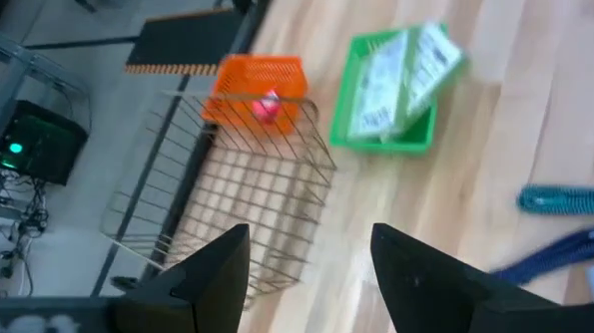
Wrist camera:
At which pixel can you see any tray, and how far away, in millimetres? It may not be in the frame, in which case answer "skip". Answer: (416, 146), 330mm
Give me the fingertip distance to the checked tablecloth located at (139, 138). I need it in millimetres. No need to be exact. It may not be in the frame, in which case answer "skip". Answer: skip
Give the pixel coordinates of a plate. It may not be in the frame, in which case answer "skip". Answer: skip
